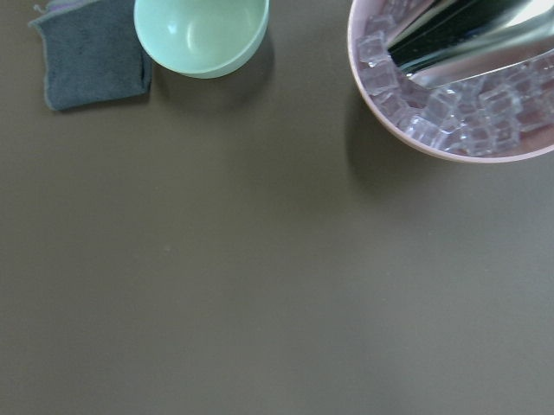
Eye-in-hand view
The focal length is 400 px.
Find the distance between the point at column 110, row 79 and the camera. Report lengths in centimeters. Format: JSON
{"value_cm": 43.8}

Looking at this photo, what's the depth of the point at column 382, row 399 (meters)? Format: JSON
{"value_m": 0.367}

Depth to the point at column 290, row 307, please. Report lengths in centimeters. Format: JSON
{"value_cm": 39.1}

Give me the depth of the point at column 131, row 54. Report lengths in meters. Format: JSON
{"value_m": 0.438}

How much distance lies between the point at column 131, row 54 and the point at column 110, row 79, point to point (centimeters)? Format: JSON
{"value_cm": 3.5}

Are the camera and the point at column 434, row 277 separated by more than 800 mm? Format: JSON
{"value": false}

